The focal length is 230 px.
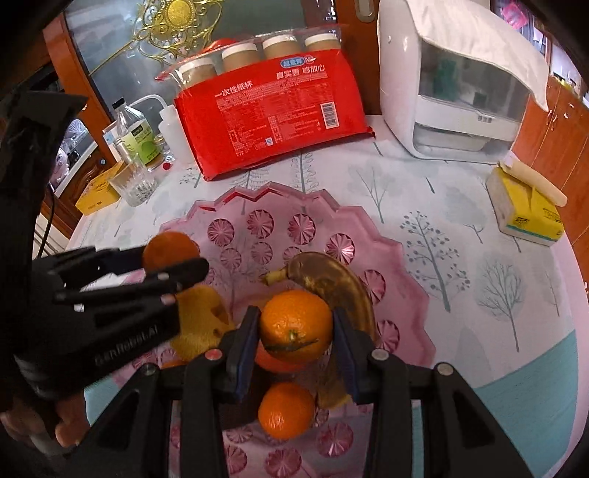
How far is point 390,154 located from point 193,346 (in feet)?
1.193

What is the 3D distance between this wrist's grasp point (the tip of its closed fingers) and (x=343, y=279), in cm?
4.8

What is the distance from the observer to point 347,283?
0.514 feet

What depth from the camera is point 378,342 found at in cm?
14.5

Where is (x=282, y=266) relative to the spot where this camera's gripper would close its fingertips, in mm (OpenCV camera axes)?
(-14, -23, 94)

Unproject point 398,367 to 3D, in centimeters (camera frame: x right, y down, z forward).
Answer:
(3.7, 4.1, 6.7)

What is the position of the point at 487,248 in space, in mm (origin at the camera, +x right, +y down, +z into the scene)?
(241, -5, 206)

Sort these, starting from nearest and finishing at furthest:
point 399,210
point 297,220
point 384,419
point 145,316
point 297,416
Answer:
point 384,419, point 145,316, point 297,416, point 297,220, point 399,210

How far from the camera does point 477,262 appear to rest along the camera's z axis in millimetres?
201

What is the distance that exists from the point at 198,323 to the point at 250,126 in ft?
0.866

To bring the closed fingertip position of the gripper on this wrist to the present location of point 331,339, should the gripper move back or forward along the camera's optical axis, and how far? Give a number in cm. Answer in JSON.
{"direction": "back", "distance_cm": 2.4}

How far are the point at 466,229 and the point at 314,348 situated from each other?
0.841 ft

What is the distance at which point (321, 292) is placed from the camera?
166 mm

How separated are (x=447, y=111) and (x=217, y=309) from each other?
0.357 m

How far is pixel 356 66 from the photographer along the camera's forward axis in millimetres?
308

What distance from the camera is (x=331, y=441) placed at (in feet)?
0.372

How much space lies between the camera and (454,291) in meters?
0.192

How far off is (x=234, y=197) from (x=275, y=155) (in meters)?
0.142

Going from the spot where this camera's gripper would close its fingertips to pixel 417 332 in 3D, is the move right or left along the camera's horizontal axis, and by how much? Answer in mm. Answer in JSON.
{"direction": "right", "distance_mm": 79}

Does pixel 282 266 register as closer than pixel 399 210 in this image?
Yes

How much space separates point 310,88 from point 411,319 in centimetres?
31.3

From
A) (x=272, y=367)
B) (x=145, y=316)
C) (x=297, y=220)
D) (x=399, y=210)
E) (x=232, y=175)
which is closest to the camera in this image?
(x=145, y=316)

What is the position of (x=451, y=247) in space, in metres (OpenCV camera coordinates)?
(0.183, -0.007, 0.218)

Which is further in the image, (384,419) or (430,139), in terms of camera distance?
(430,139)

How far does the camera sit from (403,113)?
256 millimetres

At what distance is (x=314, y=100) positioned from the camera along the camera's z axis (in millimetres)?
271
